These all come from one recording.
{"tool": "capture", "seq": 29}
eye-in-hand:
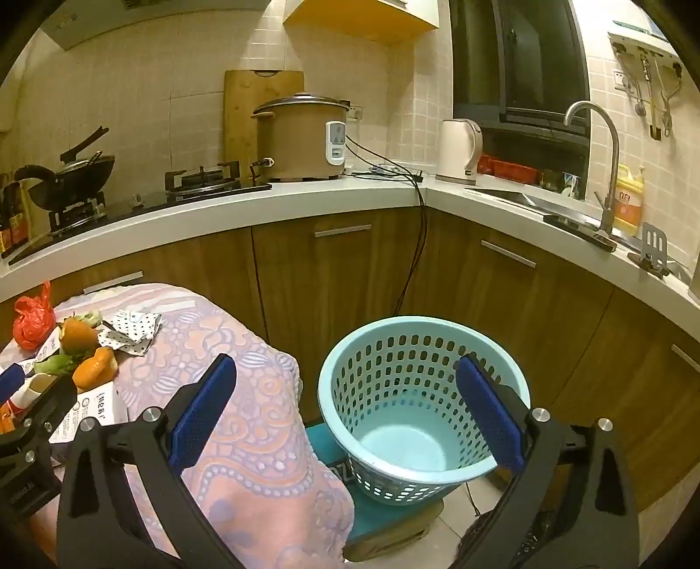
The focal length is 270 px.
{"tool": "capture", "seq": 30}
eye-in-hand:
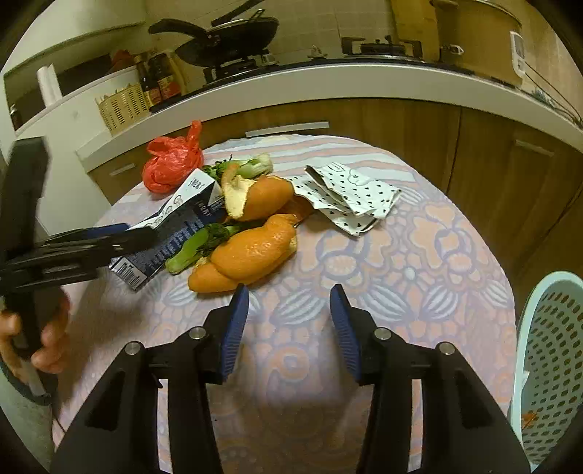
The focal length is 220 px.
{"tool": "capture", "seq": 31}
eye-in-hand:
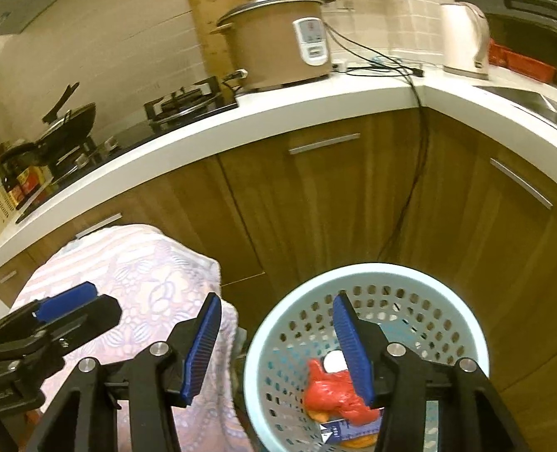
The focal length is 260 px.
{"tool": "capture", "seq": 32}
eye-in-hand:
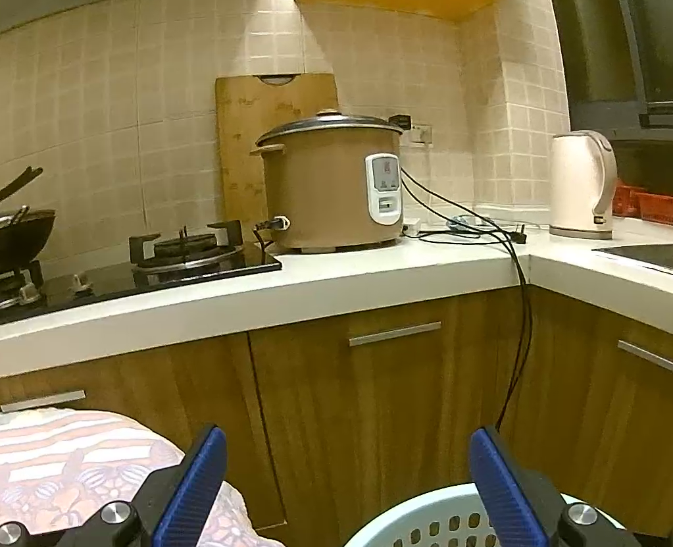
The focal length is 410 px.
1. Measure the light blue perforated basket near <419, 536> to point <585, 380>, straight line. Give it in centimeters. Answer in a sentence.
Measured in 3D, the distance from the light blue perforated basket near <419, 536> to point <585, 380> is 36.2cm.
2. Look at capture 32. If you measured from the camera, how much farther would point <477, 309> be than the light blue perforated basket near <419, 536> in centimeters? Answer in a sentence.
The front-to-back separation from the light blue perforated basket near <419, 536> back to point <477, 309> is 28.0cm.
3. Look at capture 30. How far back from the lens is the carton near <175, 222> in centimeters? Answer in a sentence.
Measured from the camera, the carton near <175, 222> is 17.2cm away.
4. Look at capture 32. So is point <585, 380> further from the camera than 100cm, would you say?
no
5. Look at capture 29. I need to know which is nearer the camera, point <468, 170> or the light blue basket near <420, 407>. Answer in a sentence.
In the comparison between point <468, 170> and the light blue basket near <420, 407>, the closer to the camera is the light blue basket near <420, 407>.
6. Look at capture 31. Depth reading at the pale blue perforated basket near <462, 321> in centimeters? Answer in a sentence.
The range from the camera to the pale blue perforated basket near <462, 321> is 22.0cm.
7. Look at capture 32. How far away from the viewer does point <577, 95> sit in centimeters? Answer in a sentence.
Looking through the camera, point <577, 95> is about 108.0cm away.
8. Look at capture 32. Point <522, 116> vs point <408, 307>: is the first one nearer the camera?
no
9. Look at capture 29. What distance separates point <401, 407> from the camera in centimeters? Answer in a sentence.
The range from the camera to point <401, 407> is 47.7cm.
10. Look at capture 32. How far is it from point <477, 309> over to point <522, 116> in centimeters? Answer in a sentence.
The vector from point <477, 309> to point <522, 116> has a length of 73.0cm.
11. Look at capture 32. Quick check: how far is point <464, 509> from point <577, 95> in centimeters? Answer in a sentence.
The 3D distance between point <464, 509> and point <577, 95> comes to 131.2cm.
